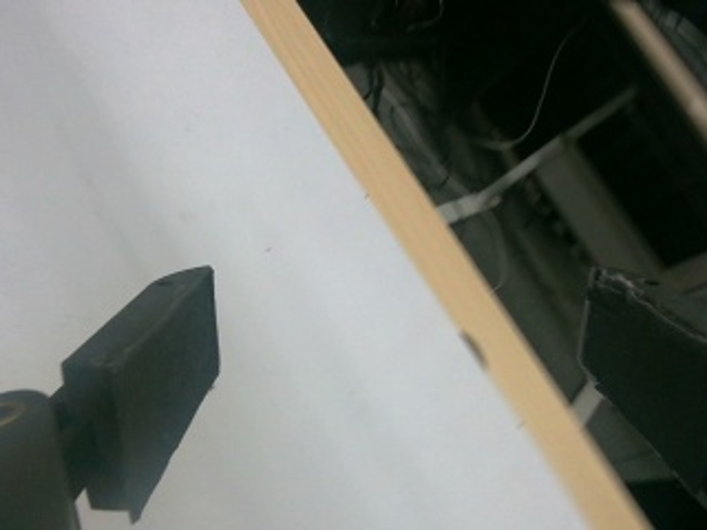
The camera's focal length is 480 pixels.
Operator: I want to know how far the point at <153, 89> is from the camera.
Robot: 0.291 metres.
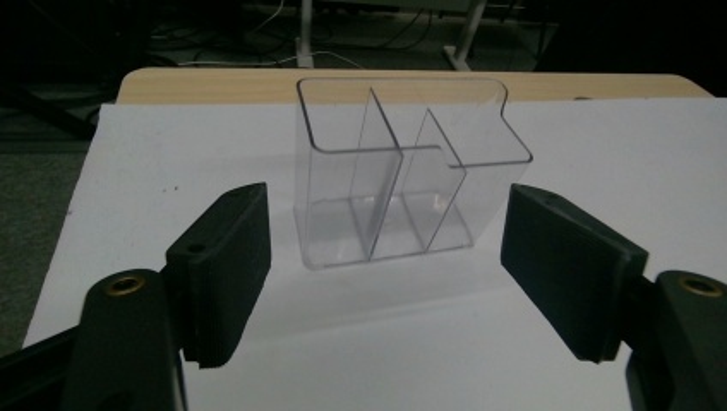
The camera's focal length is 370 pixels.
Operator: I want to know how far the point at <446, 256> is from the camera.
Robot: 0.265 metres.
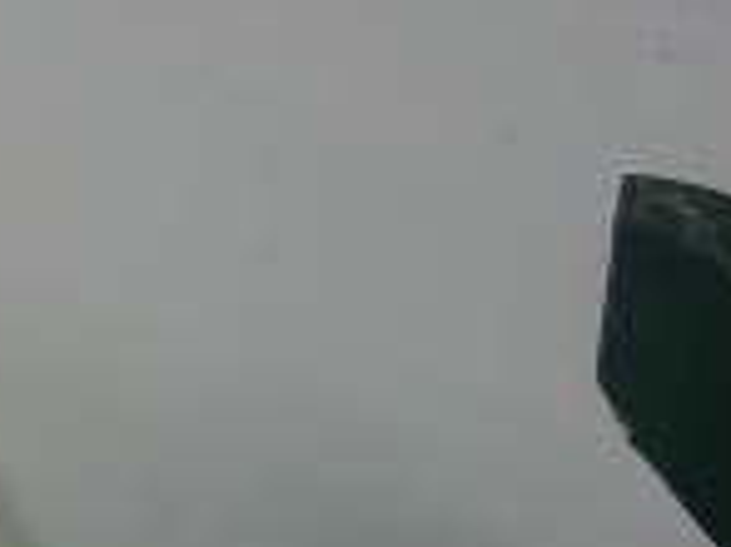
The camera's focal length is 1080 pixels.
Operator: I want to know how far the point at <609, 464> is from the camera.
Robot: 0.207 metres.
